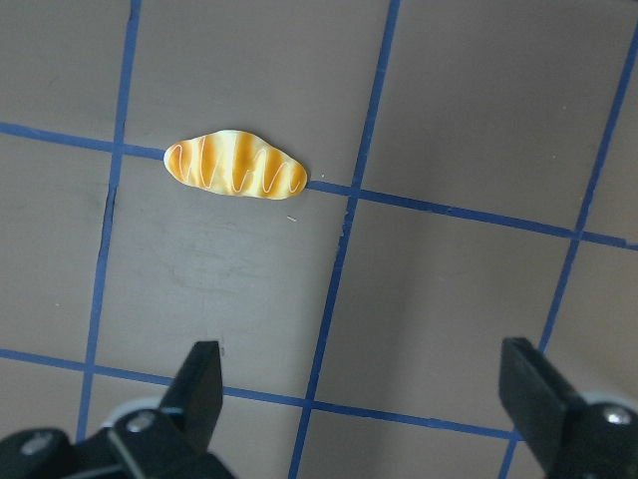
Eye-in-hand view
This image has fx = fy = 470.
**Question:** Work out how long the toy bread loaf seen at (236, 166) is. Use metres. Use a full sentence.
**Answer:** Measured along its longest side, the toy bread loaf seen at (236, 166) is about 0.132 m.

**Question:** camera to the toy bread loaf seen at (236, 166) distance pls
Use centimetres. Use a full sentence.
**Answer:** The depth of the toy bread loaf seen at (236, 166) is 42.9 cm.

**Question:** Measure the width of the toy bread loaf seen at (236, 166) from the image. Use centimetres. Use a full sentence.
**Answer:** The estimated width of the toy bread loaf seen at (236, 166) is 5.9 cm.

